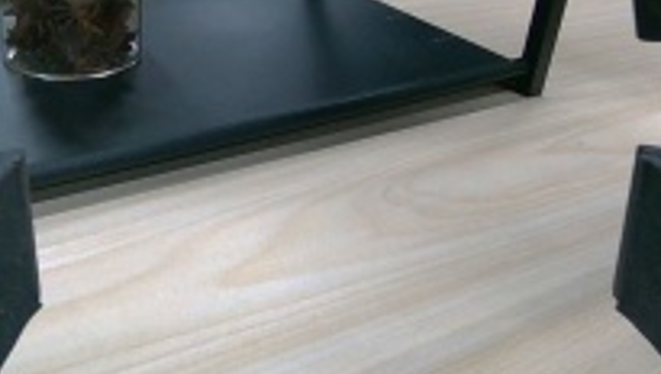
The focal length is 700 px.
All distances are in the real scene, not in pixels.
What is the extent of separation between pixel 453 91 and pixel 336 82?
5.3cm

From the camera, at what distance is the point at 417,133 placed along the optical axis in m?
0.301

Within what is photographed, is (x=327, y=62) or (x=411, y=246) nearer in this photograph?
(x=411, y=246)

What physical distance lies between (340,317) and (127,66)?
0.554ft

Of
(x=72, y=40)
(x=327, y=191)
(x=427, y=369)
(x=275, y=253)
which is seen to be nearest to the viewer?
(x=427, y=369)

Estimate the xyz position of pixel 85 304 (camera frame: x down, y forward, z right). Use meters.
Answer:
(0.032, 0.189, -0.067)

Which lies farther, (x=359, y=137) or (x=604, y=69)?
(x=604, y=69)

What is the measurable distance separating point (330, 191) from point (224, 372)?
9.3cm

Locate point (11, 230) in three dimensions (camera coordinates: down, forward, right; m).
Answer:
(0.006, 0.091, -0.043)

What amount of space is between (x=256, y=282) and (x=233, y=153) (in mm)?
77

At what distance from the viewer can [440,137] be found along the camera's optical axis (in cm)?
29.9

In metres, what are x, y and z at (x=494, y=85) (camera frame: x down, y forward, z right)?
(-0.050, 0.348, 0.080)

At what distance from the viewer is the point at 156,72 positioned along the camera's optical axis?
0.309 metres

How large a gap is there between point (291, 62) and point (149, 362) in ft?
0.631

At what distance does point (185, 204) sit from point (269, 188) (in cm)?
3.1

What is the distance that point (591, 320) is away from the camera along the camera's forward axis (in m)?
0.209

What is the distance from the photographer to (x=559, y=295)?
8.58 inches

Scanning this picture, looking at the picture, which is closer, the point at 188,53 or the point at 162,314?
the point at 162,314

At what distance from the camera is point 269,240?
0.224 meters

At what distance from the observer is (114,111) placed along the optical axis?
0.272 metres

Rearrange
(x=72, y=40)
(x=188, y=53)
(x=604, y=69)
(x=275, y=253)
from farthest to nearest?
(x=604, y=69) → (x=188, y=53) → (x=72, y=40) → (x=275, y=253)

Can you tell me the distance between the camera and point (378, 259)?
0.732 feet

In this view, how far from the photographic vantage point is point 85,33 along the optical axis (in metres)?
0.282
